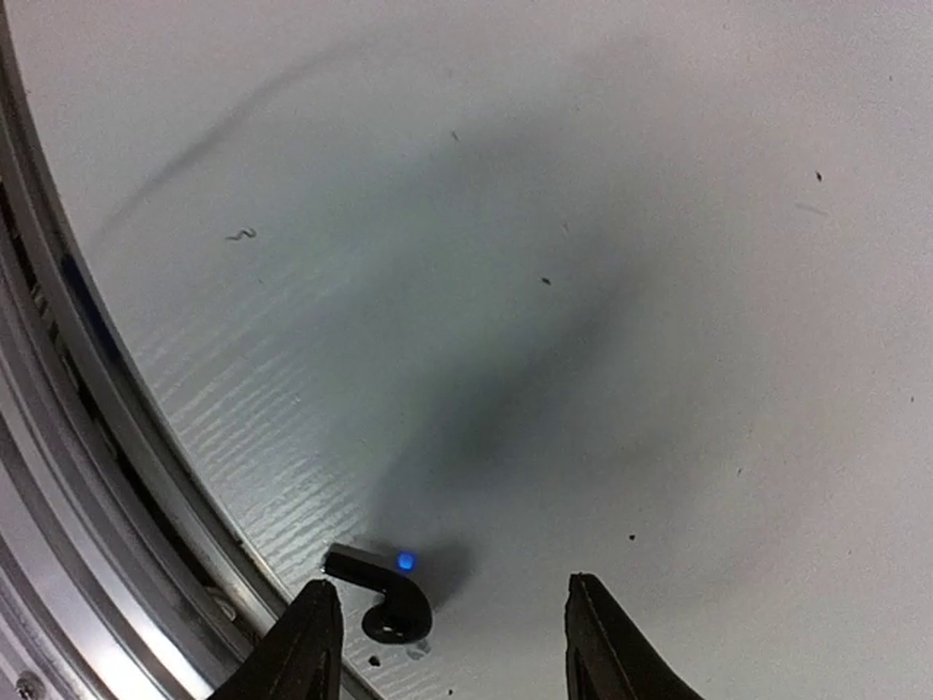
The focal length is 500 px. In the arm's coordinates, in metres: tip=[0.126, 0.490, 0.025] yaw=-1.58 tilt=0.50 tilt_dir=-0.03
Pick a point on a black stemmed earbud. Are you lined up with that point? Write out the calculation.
Black stemmed earbud: at (382, 595)
Going straight down, the gripper lands at: (451, 562)
Error right in the picture ≈ -0.018 m
Error up in the picture ≈ -0.009 m
Picture right, in the arm's axes = (cos(yaw), sin(yaw)) = (cos(-1.58), sin(-1.58)) = (-0.009, -1.000)
Picture up, in the arm's axes = (-sin(yaw), cos(yaw)) = (1.000, -0.009)
Move = error right × picture right + error up × picture up = -0.018 × (-0.009, -1.000) + (-0.009) × (1.000, -0.009) = (-0.009, 0.018) m
New position = tip + move = (0.126, 0.490) + (-0.009, 0.018) = (0.117, 0.508) m
Distance to move = √((-0.009)² + 0.018²) = 0.02012 m
Lined up (within 0.02 m)? 0.02012 ≥ 0.02, so no
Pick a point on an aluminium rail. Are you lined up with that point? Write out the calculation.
Aluminium rail: at (59, 439)
Going straight down, the gripper lands at: (451, 562)
Error right in the picture ≈ -0.113 m
Error up in the picture ≈ 0.029 m
Picture right, in the arm's axes = (cos(yaw), sin(yaw)) = (cos(-1.58), sin(-1.58)) = (-0.009, -1.000)
Picture up, in the arm's axes = (-sin(yaw), cos(yaw)) = (1.000, -0.009)
Move = error right × picture right + error up × picture up = -0.113 × (-0.009, -1.000) + 0.029 × (1.000, -0.009) = (0.030, 0.113) m
New position = tip + move = (0.126, 0.490) + (0.030, 0.113) = (0.156, 0.603) m
Distance to move = √(0.030² + 0.113²) = 0.117 m
Lined up (within 0.02 m)? 0.117 ≥ 0.02, so no
